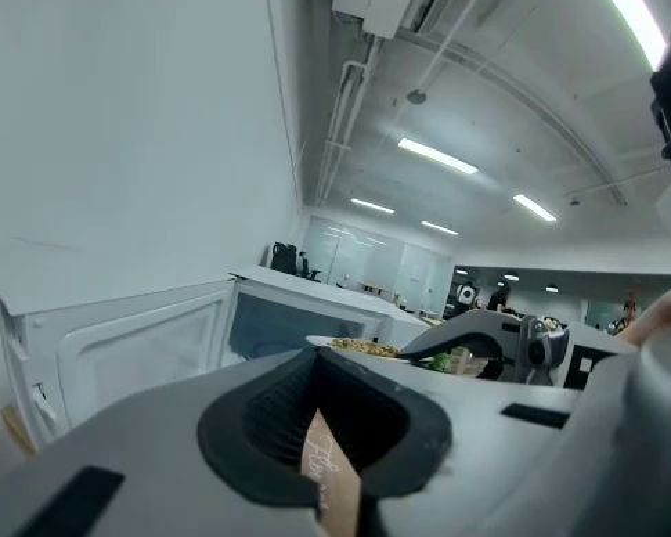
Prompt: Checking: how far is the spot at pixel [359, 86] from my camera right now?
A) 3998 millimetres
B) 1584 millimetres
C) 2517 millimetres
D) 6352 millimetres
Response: B)

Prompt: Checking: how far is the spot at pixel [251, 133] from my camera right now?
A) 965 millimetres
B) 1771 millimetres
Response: A)

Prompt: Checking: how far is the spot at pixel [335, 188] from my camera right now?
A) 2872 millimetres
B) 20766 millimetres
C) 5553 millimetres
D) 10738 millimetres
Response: C)

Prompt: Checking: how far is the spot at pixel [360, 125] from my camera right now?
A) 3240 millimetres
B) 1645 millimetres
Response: A)

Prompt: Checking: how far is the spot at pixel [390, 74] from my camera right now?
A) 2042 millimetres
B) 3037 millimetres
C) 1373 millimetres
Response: A)

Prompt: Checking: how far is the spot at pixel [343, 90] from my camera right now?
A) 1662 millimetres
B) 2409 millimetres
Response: A)

